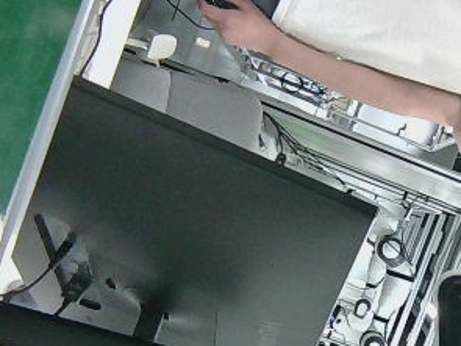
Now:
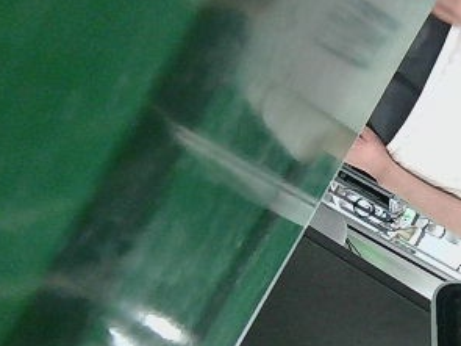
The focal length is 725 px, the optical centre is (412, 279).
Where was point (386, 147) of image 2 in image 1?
[271, 19]
